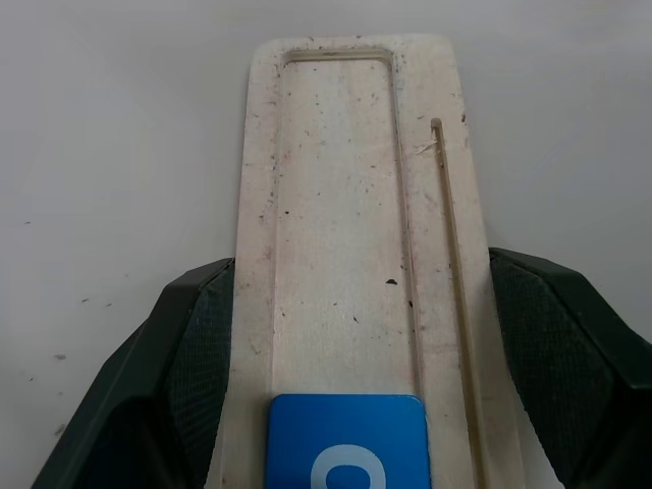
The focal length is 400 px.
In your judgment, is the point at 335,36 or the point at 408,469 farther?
the point at 335,36

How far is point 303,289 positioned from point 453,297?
0.118 ft

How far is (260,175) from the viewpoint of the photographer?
4.13 inches

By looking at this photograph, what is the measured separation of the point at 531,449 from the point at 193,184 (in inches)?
3.98

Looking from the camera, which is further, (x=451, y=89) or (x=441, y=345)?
(x=451, y=89)

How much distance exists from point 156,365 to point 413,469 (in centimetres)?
5.3

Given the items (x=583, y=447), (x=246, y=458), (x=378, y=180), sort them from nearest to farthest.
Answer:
(x=583, y=447)
(x=246, y=458)
(x=378, y=180)

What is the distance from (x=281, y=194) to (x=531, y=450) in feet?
0.27

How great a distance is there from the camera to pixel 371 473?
79 millimetres

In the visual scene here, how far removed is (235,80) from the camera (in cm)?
11.8

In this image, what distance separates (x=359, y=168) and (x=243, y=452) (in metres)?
0.07

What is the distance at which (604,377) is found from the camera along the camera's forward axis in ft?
0.20

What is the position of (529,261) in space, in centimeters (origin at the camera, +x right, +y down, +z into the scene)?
(4.4, 0.3, 8.8)

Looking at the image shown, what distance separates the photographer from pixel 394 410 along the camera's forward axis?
0.08 metres

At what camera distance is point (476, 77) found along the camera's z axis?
0.377 feet

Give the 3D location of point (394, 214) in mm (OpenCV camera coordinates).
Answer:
(17, -8, 103)

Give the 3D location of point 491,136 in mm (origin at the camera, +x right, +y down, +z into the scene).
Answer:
(44, -30, 108)

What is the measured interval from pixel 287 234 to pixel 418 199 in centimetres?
3.4

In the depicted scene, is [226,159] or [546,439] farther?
[226,159]

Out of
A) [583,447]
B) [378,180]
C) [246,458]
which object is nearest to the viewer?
[583,447]

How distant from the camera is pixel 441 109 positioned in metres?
0.11

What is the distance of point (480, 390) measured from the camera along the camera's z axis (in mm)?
85

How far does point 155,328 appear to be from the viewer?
0.224 ft
